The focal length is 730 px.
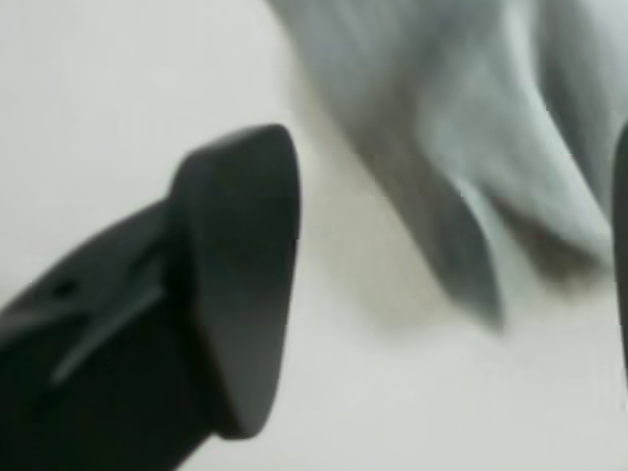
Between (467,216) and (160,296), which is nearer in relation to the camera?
(160,296)

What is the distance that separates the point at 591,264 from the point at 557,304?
0.016 m

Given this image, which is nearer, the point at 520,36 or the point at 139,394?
the point at 139,394

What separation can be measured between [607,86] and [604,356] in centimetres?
8.3

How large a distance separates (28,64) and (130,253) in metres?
0.168

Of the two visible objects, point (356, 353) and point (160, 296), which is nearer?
point (160, 296)

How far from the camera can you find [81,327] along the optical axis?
0.082 meters

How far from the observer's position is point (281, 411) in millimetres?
241

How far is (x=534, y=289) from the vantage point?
215 millimetres

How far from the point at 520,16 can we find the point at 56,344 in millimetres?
167

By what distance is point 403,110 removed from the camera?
213mm

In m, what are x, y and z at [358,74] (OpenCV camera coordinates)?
(0.014, -0.047, 0.215)

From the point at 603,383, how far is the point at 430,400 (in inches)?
2.15

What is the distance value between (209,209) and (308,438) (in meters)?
0.164

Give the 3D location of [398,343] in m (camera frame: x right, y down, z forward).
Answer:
(0.027, 0.034, 0.228)

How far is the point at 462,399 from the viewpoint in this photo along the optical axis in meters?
0.227

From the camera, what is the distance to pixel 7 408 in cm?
7.3

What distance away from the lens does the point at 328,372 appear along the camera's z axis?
0.235m

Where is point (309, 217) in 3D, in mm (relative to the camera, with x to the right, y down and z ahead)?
(0, -6, 227)

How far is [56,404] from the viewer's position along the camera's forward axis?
3.07 inches

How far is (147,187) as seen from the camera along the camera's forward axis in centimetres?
23.9
